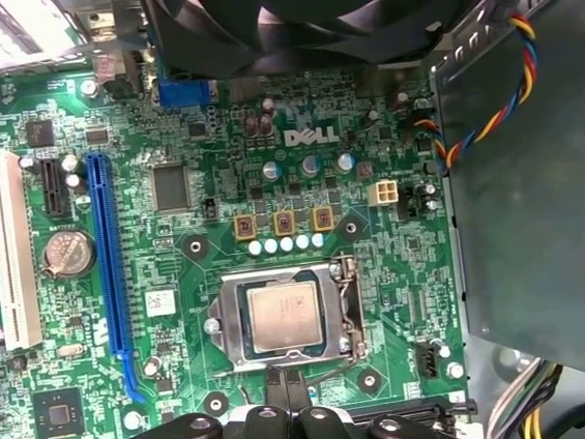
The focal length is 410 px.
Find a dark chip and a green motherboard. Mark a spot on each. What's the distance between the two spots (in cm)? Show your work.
Dark chip: pixel (37, 129), depth ≈ 18.9 cm
Green motherboard: pixel (280, 216), depth ≈ 19.1 cm
Gap in the image plane ≈ 12.0 cm
Depth gap = 19.1 - 18.9 = 0.2 cm
Total distance = √(gap in the image plane² + depth gap²) = √(12.0² + 0.2²) = 12.0 cm
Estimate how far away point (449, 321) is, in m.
0.20
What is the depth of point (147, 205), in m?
0.19
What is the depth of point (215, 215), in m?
0.19
